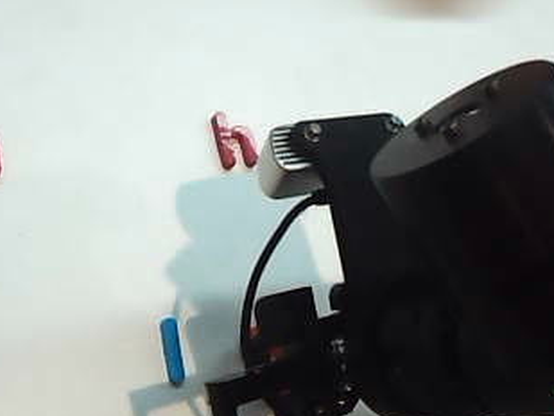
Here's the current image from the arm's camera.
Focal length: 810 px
Tell me how far into the scene the spot at column 393, row 407 sits, measured from the camera. Report lengths in cm.
About 30.5 cm.
How far away does the spot at column 199, row 4 sit from the point where this was shot? Report lengths in cm.
About 47.3 cm.
please estimate depth for the spot at column 69, row 300
Report lengths in cm.
About 38.3 cm.
Camera-to-spot at column 427, row 338 range? Report lengths in cm.
About 28.1 cm.
Find the real distance, not the image one, between the spot at column 69, row 300 and the spot at column 24, row 24. Report lengths in cm.
About 14.5 cm.
